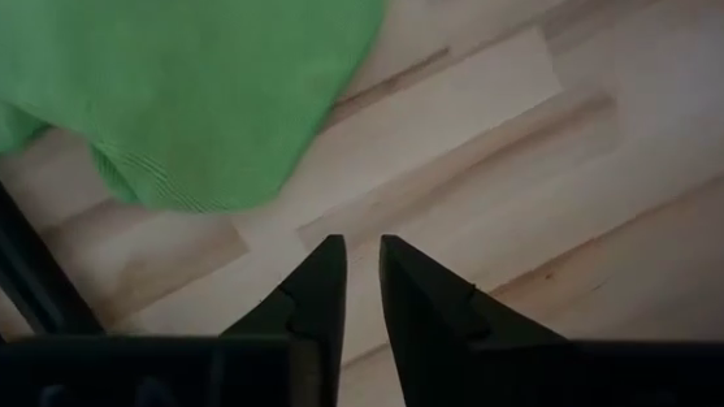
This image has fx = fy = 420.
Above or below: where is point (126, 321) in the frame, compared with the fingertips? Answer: below
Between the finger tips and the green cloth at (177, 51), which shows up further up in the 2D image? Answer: the green cloth at (177, 51)
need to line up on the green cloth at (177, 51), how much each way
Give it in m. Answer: left by 0.083 / up by 0.047
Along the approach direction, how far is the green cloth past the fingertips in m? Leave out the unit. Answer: 0.116
